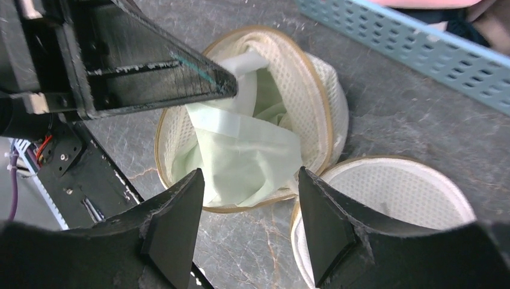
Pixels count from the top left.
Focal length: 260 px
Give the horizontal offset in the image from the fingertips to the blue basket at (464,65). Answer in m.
right by 0.167 m
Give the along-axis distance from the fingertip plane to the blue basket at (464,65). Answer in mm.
94 mm
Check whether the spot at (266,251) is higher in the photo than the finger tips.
no
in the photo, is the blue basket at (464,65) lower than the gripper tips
no
